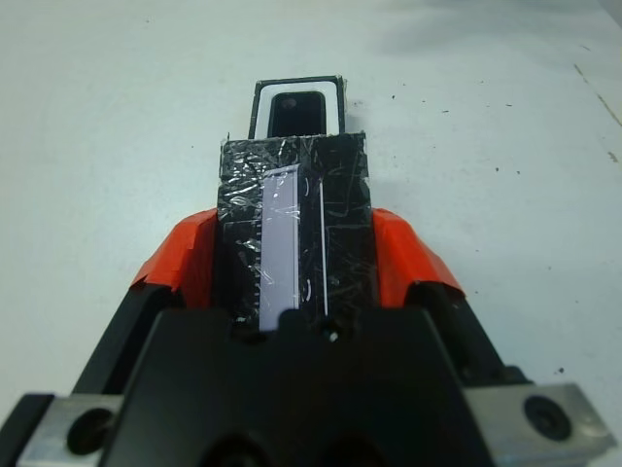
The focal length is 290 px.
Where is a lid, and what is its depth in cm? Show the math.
Position in the image: (291, 223)
Edges: (219, 237), (371, 225)
Apparent span = sqrt((371 - 219)^2 + (237 - 225)^2) = 152 px
Physical span ≈ 5.8 cm
Depth = focal length * physical span / apparent span = 290 * 5.8 / 152 = 11.1 cm
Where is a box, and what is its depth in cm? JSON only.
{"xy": [260, 98], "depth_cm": 16.6}
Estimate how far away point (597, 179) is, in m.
0.14
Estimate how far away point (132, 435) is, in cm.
4.2
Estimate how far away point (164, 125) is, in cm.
21.9
